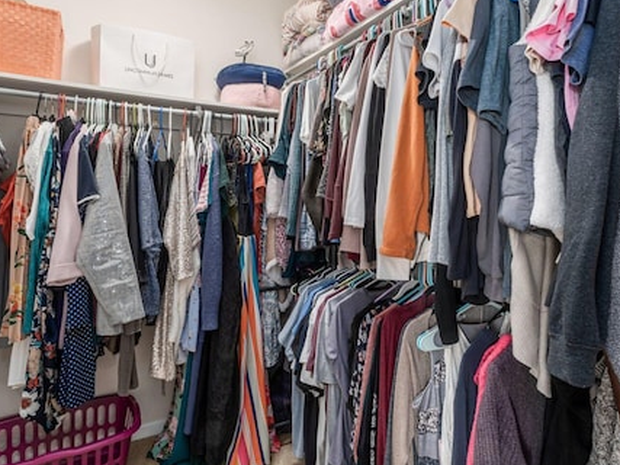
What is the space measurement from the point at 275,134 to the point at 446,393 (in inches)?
56.9

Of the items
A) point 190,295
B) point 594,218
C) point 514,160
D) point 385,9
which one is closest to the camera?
point 594,218

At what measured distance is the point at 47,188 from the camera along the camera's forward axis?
1.44 metres

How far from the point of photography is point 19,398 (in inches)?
73.7

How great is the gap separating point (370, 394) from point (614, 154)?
1.00 metres

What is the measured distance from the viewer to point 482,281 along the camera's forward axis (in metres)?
0.91

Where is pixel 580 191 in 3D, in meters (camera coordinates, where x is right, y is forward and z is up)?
(0.43, 0.60, 0.07)

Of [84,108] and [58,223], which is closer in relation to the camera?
[58,223]

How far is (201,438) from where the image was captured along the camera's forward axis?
178 centimetres

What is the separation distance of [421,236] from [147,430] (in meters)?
1.93

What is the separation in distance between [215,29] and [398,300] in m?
1.83

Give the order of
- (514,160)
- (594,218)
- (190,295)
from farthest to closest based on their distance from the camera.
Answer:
(190,295)
(514,160)
(594,218)

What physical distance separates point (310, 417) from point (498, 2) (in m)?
1.61

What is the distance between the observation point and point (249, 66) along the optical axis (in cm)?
198

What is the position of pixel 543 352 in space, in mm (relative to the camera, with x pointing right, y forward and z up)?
(455, 754, -230)

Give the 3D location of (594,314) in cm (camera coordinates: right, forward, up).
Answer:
(44, 60, -13)

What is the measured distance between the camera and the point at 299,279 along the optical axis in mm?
1906

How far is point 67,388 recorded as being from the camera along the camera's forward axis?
1500 millimetres

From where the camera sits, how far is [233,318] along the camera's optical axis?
1736 mm

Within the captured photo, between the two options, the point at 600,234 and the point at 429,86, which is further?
the point at 429,86

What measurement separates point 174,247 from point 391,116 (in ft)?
3.50

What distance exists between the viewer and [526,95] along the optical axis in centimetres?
74

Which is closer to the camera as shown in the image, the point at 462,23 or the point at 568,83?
the point at 568,83
